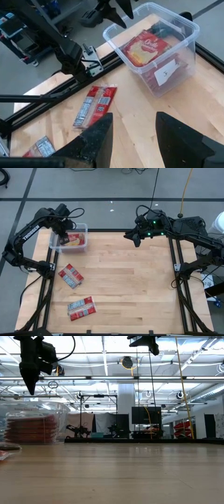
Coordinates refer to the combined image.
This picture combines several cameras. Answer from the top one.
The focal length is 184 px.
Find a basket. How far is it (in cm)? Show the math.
Pixel: (172, 70)
Endpoints: (129, 68), (187, 20)
Span in pixels = √((187 - 129)² + (68 - 20)²) = 75 px
Physical span ≈ 18.8 cm
Depth = focal length · physical span / span in pixels = 184 · 18.8 / 75 = 46.1 cm
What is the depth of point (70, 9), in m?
2.564
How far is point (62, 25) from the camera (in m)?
2.925
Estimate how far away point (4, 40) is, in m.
2.397
